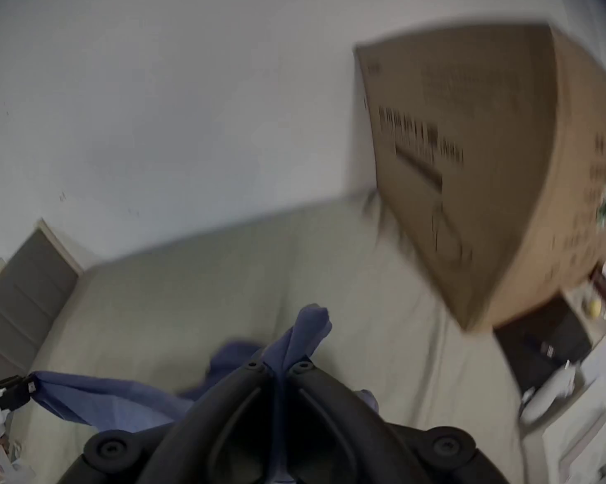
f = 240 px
> Can you tell if the spot at pixel (94, 153) is more than 34 cm away from the camera?
A) No
B) Yes
B
> Estimate, in the real 3D scene, the distance from the spot at pixel (110, 134) to the spot at pixel (242, 224).
A) 58.4 cm
B) 20.8 cm
C) 34.8 cm
D) 12.4 cm
A
> Please tell me the depth of the spot at pixel (320, 297) as seen from the camera.
A) 105.0 cm
B) 48.7 cm
B
> Estimate depth: the spot at pixel (232, 380).
A) 15.6 cm
B) 7.5 cm
B
